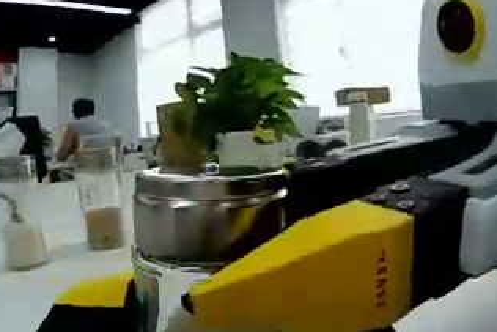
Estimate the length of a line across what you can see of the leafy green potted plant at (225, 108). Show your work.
Actual size ~ 32.1 cm
Edges: (182, 106), (289, 112)
Size in the image = sqrt((289 - 182)**2 + (112 - 106)**2) = 107 px
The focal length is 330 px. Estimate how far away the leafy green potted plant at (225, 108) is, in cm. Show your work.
Depth = focal length * actual size / size in the image = 330 * 32.1 / 107 = 99.0 cm
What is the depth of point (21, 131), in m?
1.030
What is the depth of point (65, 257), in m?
0.327
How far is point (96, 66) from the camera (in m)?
5.262
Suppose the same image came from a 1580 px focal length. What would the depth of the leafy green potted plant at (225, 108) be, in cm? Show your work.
Depth = focal length * actual size / size in the image = 1580 * 32.1 / 107 = 474.0 cm
